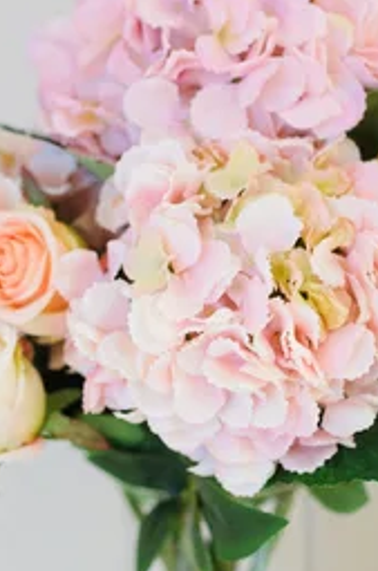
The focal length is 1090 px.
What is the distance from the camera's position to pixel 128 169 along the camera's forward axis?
66 cm

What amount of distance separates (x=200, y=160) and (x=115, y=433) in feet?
0.66

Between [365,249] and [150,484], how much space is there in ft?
0.80

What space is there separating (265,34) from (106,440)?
0.97 ft

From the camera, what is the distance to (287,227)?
24.3 inches

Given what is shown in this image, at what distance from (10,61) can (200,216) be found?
1.46 ft

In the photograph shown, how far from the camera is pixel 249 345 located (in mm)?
606

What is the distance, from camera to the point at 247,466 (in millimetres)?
634

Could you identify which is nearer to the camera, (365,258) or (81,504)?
(365,258)

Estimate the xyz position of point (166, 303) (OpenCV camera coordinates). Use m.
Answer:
(-0.01, 0.01, 0.61)

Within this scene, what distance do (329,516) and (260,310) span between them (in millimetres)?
489

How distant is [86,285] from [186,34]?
173 mm

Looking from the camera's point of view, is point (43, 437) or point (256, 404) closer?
point (256, 404)

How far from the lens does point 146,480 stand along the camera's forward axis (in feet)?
2.49

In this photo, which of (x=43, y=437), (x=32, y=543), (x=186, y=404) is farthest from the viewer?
(x=32, y=543)

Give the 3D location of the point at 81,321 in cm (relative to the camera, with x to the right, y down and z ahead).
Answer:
(-6, 2, 65)

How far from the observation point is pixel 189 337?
2.05 ft

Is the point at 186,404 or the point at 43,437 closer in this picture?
the point at 186,404

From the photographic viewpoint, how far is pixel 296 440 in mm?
657

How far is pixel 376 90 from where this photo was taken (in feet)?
2.39

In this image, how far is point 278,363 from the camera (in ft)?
1.99

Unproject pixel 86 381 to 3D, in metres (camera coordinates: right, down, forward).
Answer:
(-0.06, 0.06, 0.68)

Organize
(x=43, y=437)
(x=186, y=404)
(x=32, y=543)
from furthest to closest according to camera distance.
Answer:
(x=32, y=543), (x=43, y=437), (x=186, y=404)
